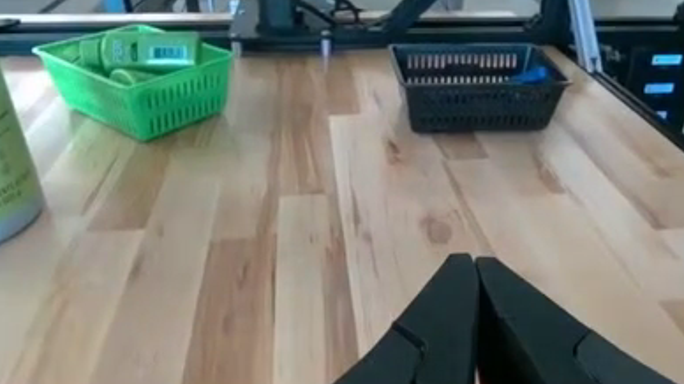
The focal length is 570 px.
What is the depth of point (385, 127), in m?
0.54
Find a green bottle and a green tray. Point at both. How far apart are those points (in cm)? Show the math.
Green bottle: pixel (122, 50), depth ≈ 50.0 cm
Green tray: pixel (154, 108), depth ≈ 48.5 cm
Gap in the image plane ≈ 6.4 cm
Depth gap = 50.0 - 48.5 = 1.5 cm
Total distance = √(gap in the image plane² + depth gap²) = √(6.4² + 1.5²) = 6.6 cm
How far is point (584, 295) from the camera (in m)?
0.35
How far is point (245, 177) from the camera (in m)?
0.45
